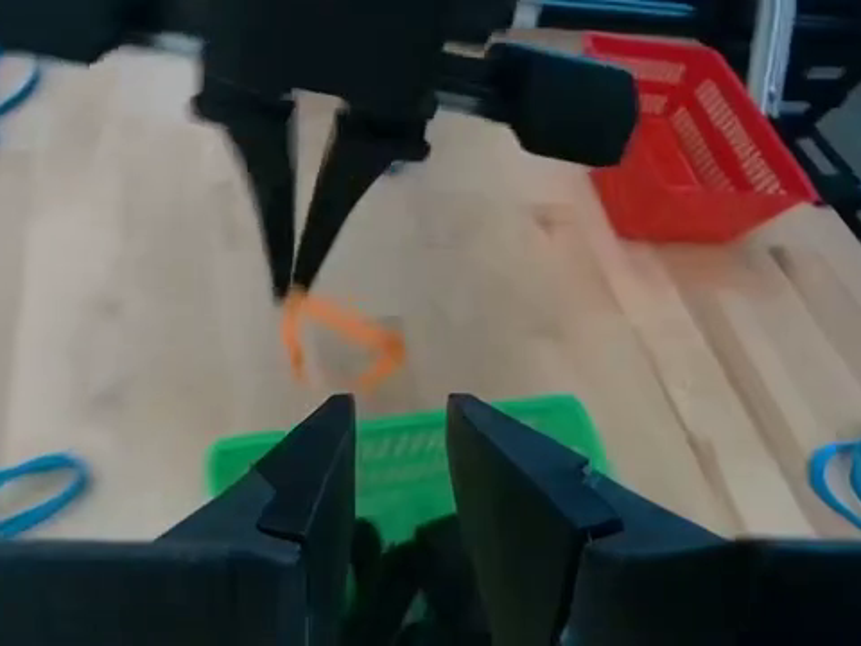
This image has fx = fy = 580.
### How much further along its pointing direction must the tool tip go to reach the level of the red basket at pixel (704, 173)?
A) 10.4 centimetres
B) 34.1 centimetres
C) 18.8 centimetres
B)

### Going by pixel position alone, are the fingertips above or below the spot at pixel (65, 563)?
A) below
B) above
B)

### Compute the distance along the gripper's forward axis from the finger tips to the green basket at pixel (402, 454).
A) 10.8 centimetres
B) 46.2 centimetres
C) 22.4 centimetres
A)

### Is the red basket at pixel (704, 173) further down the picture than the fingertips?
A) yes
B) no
B)

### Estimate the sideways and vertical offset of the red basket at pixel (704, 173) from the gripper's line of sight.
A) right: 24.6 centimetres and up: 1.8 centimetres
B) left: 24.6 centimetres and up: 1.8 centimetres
A)

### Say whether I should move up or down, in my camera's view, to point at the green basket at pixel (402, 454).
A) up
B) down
B)

